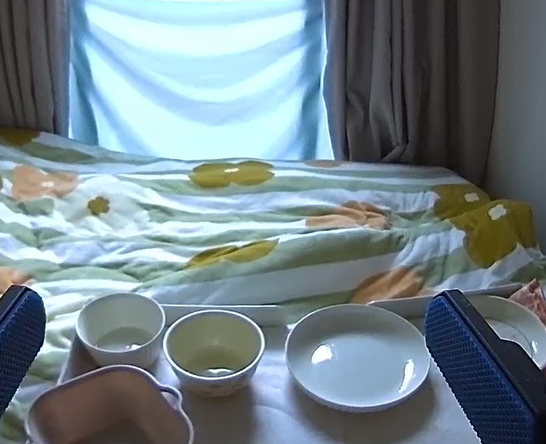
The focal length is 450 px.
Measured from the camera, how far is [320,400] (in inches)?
18.69

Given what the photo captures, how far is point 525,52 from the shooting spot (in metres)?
1.21

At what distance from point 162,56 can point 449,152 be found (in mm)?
1132

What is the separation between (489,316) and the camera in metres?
0.60

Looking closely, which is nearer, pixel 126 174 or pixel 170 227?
pixel 170 227

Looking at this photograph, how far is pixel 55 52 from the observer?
57.33 inches

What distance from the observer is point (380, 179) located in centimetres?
139.4

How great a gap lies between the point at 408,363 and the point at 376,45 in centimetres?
118.7

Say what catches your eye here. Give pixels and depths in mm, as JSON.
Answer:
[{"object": "yellow bowl", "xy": [213, 349], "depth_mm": 525}, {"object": "white bowl", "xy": [120, 327], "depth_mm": 547}, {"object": "pink dish", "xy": [110, 434], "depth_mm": 420}]

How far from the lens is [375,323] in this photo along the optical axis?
1.936ft

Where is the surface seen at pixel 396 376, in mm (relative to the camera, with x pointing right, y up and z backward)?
(153, -194, -521)

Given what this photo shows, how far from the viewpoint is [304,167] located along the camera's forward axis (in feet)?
4.85

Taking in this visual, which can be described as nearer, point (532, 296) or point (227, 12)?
point (532, 296)

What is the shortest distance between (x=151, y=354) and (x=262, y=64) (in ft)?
4.37

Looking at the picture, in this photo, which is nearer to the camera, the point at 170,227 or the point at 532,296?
the point at 532,296

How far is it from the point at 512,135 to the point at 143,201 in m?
1.22

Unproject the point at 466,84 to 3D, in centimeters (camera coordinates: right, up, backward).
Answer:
(68.7, 45.9, -141.8)

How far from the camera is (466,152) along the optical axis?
1.52 m
